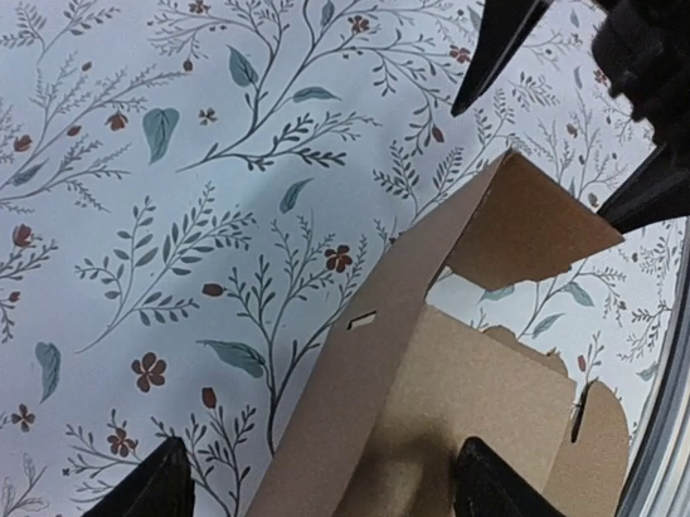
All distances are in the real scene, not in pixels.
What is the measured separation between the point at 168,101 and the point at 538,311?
0.794 ft

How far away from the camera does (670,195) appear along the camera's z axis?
119 millimetres

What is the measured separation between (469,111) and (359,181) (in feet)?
0.325

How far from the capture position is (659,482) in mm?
234

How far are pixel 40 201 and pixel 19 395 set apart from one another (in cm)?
9.6

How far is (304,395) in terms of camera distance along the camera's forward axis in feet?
0.603

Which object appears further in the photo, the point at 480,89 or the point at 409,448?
the point at 480,89

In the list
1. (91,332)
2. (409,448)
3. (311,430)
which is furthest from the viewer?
(91,332)

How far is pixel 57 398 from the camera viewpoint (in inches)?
6.19

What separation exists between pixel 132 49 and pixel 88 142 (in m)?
0.066

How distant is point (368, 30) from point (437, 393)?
0.242 metres

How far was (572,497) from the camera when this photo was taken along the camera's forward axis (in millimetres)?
207

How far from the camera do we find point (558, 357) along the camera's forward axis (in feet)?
0.764

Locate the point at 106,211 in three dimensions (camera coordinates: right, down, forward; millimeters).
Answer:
(-115, -22, 185)

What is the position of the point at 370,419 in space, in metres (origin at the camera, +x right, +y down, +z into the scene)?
(0.006, 0.038, 0.097)

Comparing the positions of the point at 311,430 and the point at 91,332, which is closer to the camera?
the point at 311,430

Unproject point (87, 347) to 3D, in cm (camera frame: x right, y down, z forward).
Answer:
(-11.6, 4.2, 16.7)

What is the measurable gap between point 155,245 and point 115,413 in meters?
0.080

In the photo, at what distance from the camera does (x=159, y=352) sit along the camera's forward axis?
17.7 cm

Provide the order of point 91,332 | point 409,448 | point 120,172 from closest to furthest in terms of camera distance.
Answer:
point 409,448 → point 91,332 → point 120,172

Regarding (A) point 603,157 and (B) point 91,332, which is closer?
(B) point 91,332

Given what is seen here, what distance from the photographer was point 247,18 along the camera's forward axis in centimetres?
23.5

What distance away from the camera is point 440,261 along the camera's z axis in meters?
0.126
